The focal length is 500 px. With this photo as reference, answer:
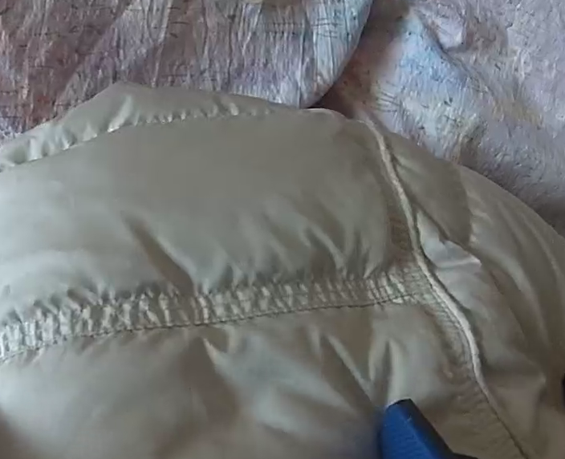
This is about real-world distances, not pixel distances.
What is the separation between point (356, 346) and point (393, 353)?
1.1 centimetres

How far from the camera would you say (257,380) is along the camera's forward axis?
109mm

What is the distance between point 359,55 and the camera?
0.280 metres

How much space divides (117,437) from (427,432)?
2.63 inches

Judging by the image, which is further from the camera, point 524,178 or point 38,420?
point 524,178

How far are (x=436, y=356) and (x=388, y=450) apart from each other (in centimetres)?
3.0

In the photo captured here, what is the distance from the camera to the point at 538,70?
28.4 centimetres

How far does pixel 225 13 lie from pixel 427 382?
0.198 m

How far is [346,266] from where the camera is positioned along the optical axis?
0.129 metres

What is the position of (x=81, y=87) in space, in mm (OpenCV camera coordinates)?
(-92, -69, 212)

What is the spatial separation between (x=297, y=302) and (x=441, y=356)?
4.2cm

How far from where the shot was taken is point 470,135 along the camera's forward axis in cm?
27.9

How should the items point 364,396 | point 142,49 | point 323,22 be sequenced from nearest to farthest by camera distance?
point 364,396 < point 142,49 < point 323,22

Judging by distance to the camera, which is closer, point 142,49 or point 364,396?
point 364,396

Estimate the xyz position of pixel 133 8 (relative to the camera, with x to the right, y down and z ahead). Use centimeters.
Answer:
(-6.7, -10.9, 21.5)

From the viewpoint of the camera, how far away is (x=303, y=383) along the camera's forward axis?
0.112 m

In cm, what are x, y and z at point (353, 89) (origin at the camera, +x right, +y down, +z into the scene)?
(4.4, -8.2, 28.1)

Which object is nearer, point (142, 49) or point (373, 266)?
point (373, 266)

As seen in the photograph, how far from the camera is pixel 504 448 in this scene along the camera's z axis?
11.3 centimetres

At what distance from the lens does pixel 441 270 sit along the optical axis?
13.8 cm

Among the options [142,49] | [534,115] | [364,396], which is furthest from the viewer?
[534,115]

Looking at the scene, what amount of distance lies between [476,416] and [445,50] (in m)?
0.227

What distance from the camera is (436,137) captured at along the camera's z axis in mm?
280
